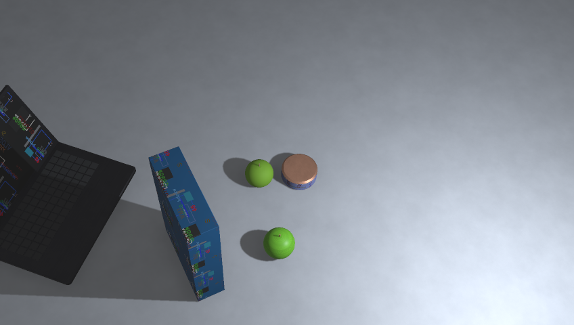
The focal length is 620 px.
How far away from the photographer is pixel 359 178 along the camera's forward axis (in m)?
1.489

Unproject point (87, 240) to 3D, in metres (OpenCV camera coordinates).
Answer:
(-0.435, 0.171, 1.350)

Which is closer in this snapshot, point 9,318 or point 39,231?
point 9,318

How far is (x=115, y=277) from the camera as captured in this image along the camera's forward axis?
1.320m

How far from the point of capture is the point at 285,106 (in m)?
1.597

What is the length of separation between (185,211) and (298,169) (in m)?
0.427

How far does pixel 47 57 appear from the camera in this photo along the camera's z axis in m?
1.646

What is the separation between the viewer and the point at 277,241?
131.7cm

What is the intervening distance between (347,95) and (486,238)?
0.507 meters

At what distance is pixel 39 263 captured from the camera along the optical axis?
131.5 centimetres

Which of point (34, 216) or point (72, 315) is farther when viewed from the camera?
point (34, 216)

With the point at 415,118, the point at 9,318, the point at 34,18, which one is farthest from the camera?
the point at 34,18

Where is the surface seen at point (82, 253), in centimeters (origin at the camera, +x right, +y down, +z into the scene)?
(-44.0, 19.6, 133.3)

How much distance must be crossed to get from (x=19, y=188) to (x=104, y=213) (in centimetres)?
20.2

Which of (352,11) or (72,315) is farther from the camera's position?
(352,11)

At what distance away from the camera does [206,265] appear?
1177 millimetres

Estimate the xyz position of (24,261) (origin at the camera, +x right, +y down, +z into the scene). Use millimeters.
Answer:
(-560, 210, 1317)

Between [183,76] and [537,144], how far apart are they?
3.052 ft

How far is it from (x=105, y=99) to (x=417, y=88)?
0.815m

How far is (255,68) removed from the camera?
5.460 feet

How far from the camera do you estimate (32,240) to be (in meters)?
1.344

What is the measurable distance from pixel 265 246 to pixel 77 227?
41.8 centimetres

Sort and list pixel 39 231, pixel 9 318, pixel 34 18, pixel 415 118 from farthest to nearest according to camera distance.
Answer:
pixel 34 18, pixel 415 118, pixel 39 231, pixel 9 318
